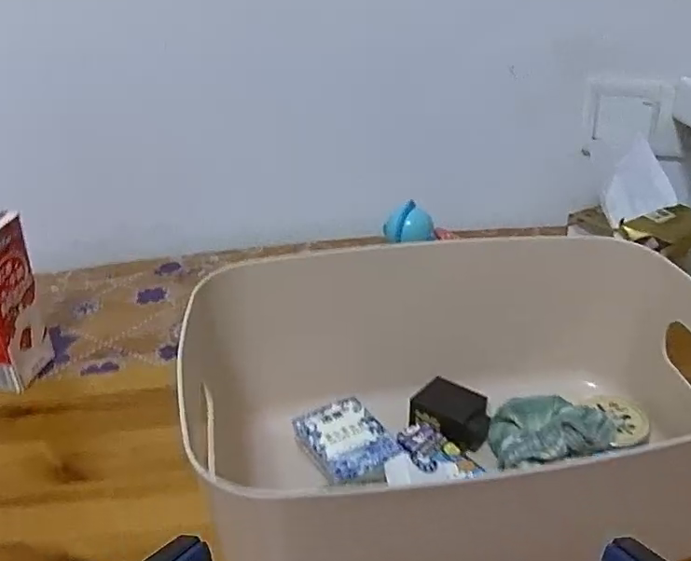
what depth is the spot at column 642, row 514 at
[cm] No need to be exact.
28cm
Depth-wise, the spot at column 482, row 149 or the black cube: which comes first?
the black cube
nearer the camera? the small colourful packet at column 431, row 457 or the spot at column 240, row 85
the small colourful packet at column 431, row 457
Find the blue-and-white patterned box. Give the pixel, then the depth in cm.
column 342, row 435, 41cm
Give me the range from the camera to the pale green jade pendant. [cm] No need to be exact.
no pale green jade pendant visible
